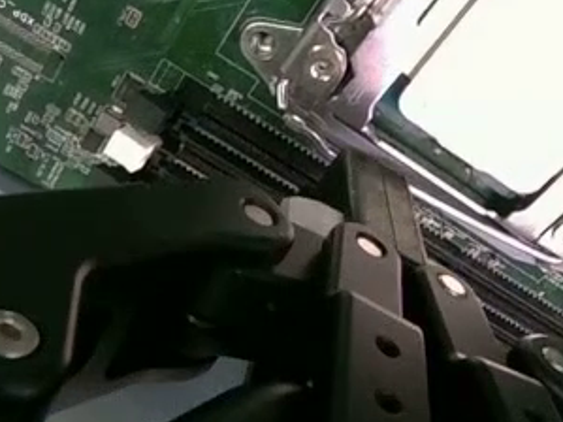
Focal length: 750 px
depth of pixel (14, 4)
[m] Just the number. 0.160
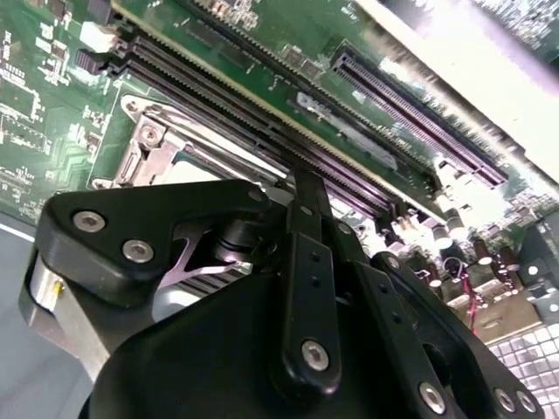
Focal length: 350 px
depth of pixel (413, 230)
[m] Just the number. 0.159
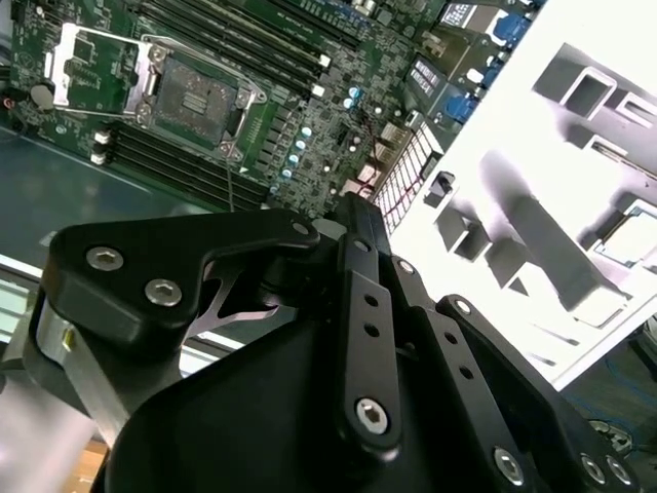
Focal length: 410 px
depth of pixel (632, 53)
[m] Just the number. 0.313
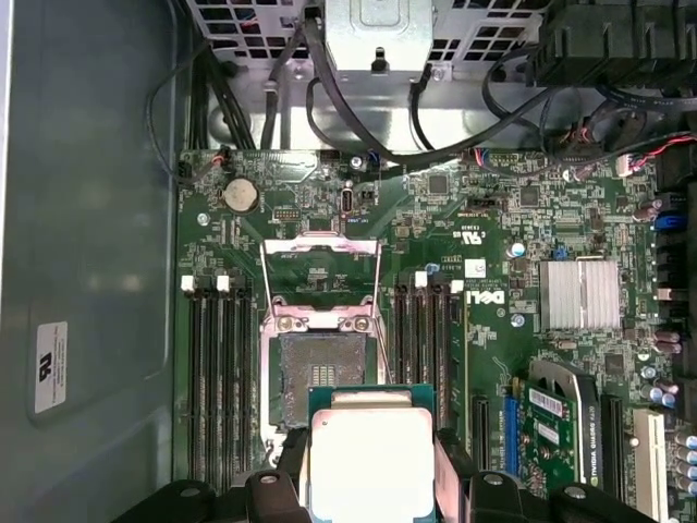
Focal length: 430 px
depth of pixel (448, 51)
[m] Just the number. 0.273
